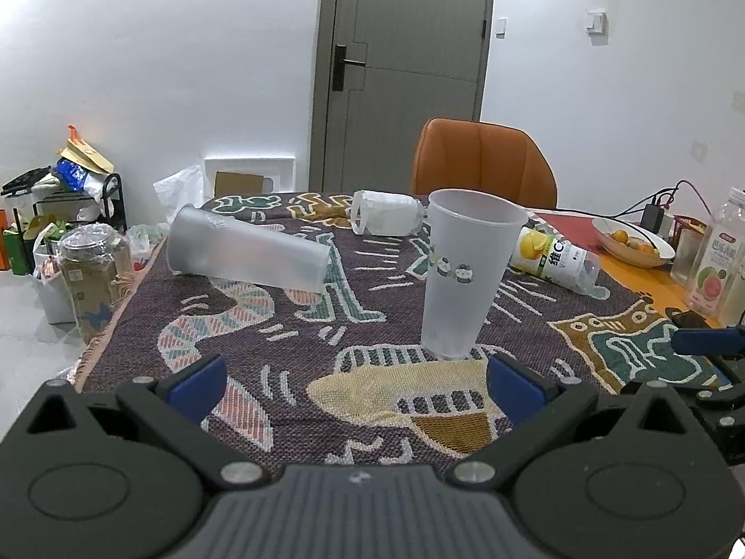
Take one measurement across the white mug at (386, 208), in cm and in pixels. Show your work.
Physical size ~ 6.4 cm
Edges: (385, 235), (387, 193)
Apparent size = sqrt((387 - 385)**2 + (235 - 193)**2) = 42 px
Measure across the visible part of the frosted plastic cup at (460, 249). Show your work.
Physical size ~ 15.1 cm
Edges: (421, 341), (485, 193)
Apparent size = sqrt((485 - 421)**2 + (341 - 193)**2) = 161 px
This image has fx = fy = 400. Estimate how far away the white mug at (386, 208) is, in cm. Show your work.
Distance from the camera = focal length * physical size / apparent size = 400 * 6.4 / 42 = 61.0 cm
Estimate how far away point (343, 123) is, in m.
1.830
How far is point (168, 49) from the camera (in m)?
1.500
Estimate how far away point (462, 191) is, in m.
0.353
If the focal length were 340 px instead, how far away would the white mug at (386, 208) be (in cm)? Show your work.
Distance from the camera = focal length * physical size / apparent size = 340 * 6.4 / 42 = 51.8 cm
